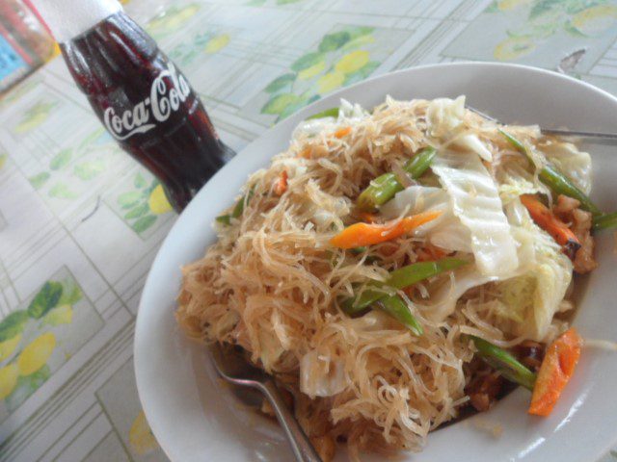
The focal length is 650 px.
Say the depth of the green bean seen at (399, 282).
280 mm
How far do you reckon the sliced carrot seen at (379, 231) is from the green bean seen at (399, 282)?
24 mm
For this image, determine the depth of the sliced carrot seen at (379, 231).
285 mm
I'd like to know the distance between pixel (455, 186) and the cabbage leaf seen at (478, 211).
16 mm
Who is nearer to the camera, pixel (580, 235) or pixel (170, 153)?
Pixel (580, 235)
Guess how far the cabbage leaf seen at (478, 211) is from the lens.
287 mm
